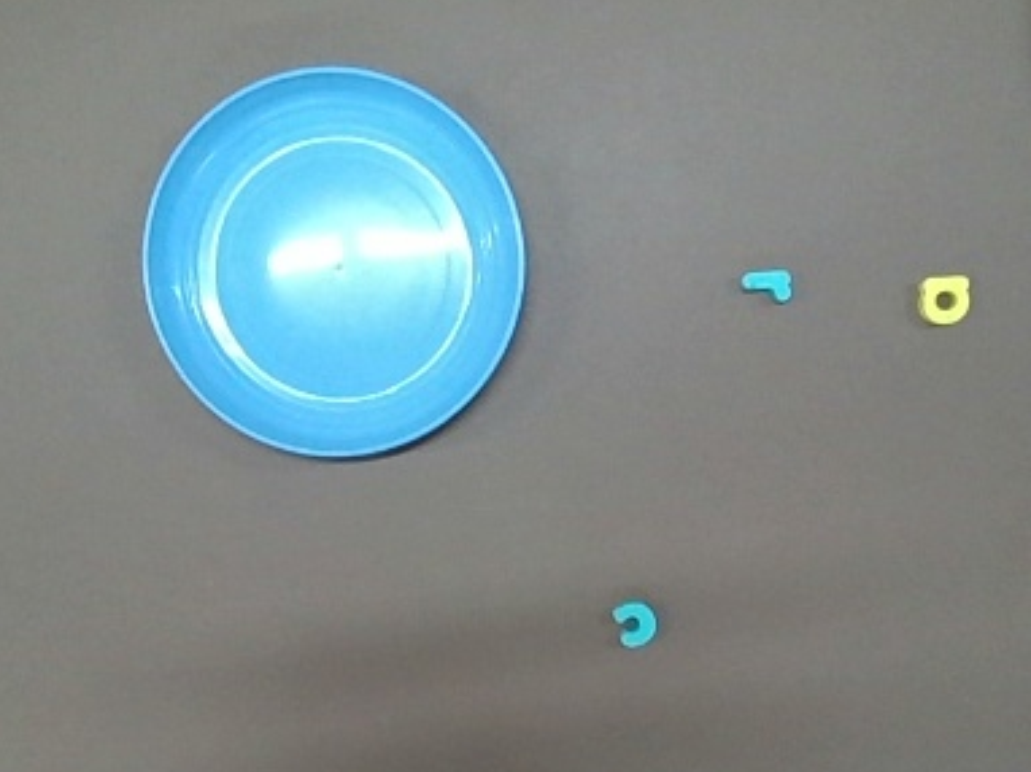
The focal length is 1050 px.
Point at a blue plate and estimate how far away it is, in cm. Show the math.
Position in the image: (330, 244)
Edge pixels: (334, 68), (334, 454)
Size in the image = 454 - 68 = 386 px
Physical size: about 19.6 cm
Depth = focal length * physical size / size in the image = 1050 * 19.6 / 386 = 53.3 cm
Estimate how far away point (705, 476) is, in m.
0.573
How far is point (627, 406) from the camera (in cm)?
56.8
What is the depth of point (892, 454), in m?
0.571
